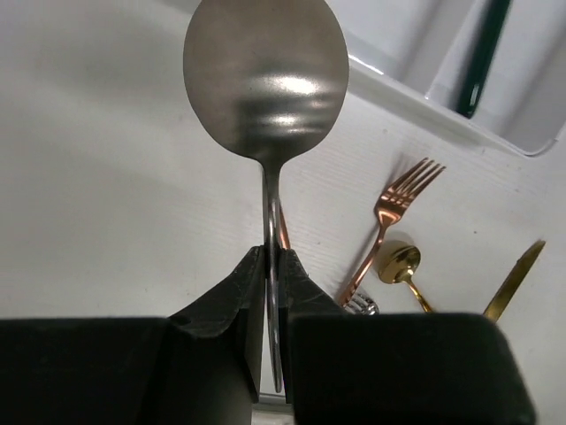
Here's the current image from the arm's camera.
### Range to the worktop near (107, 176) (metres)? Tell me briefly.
Somewhere near 0.213 m.

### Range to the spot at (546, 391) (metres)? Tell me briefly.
Somewhere near 0.440 m.

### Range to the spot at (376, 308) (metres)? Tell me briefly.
Somewhere near 0.308 m.

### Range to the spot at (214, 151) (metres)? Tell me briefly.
Somewhere near 0.222 m.

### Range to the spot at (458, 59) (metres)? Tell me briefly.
Somewhere near 0.228 m.

